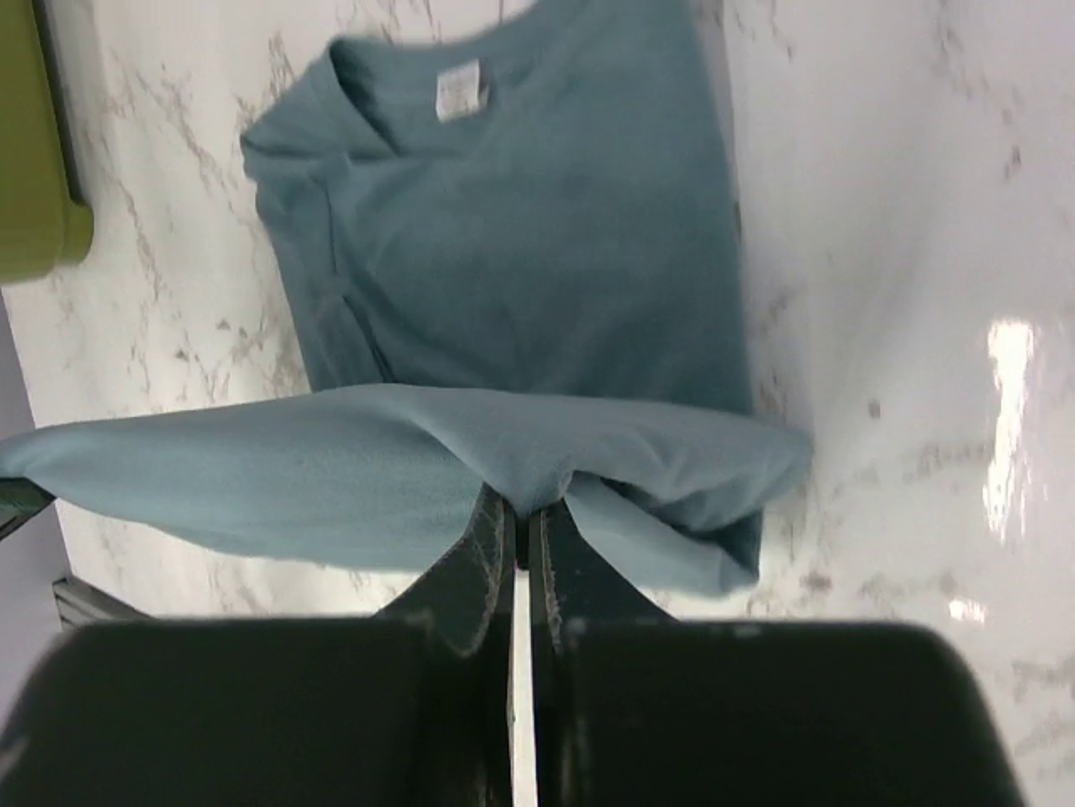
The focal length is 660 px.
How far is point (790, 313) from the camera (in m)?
0.265
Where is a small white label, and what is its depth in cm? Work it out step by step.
Pixel: (461, 96)
Endpoints: (452, 70), (465, 115)
Span in the image = sqrt((465 - 452)^2 + (115 - 70)^2) = 47 px
Real span ≈ 2.3 cm
Depth = focal length * real span / span in the image = 660 * 2.3 / 47 = 32.3 cm
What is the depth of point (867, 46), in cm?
22.8
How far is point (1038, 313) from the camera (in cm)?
22.4
